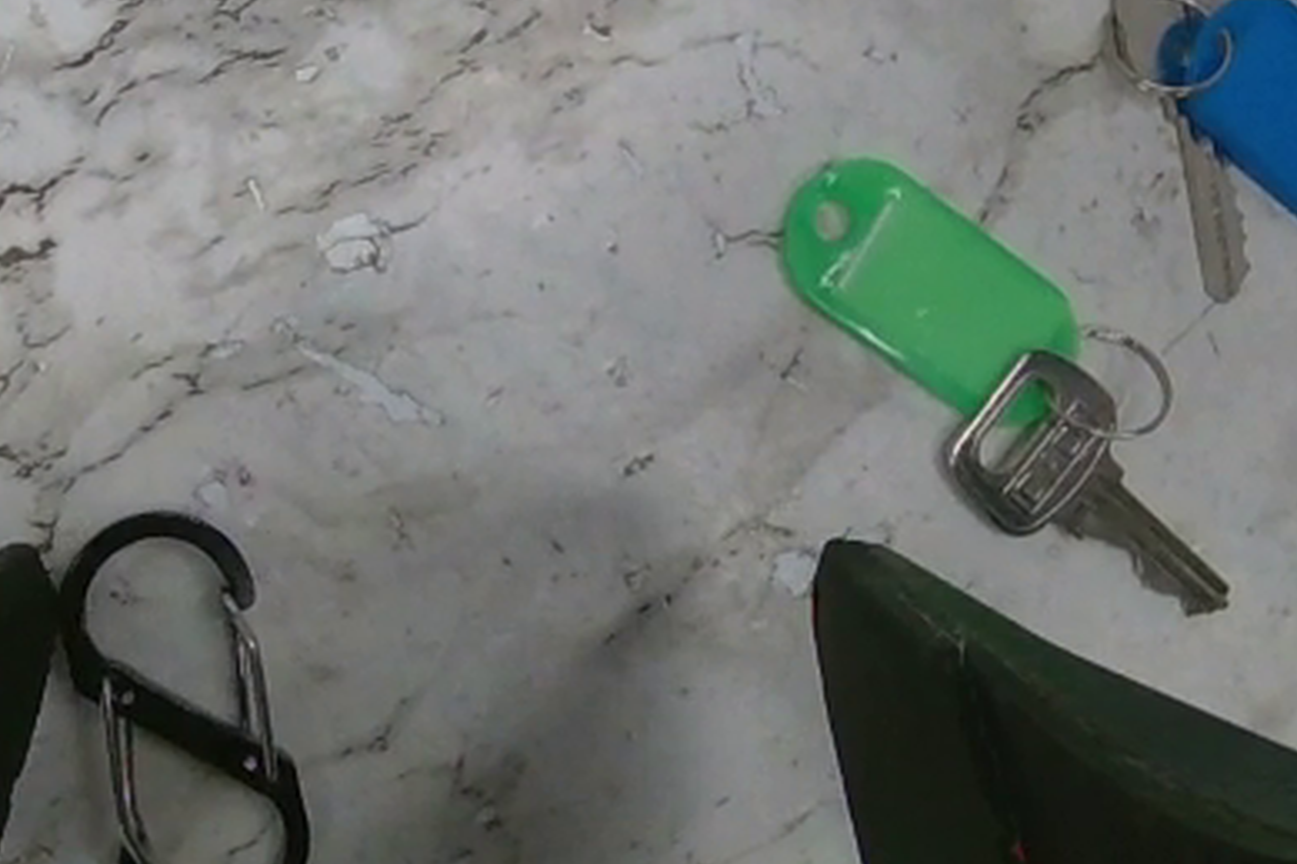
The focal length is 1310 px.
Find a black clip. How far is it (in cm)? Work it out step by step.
Position in the image: (241, 752)
Edges: (107, 743), (266, 706)
Size in pixels = sqrt((266 - 107)**2 + (743 - 706)**2) = 163 px
Actual size ~ 1.9 cm
Distance from the camera = focal length * actual size / size in pixels = 1310 * 1.9 / 163 = 15.3 cm
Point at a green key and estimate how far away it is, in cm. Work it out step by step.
Position in the image: (901, 268)
Edges: (797, 192), (1019, 357)
Size in pixels = sqrt((1019 - 797)**2 + (357 - 192)**2) = 277 px
Actual size ~ 4.0 cm
Distance from the camera = focal length * actual size / size in pixels = 1310 * 4.0 / 277 = 18.9 cm
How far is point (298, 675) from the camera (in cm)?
16.1
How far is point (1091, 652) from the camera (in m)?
0.19
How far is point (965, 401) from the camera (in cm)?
18.1
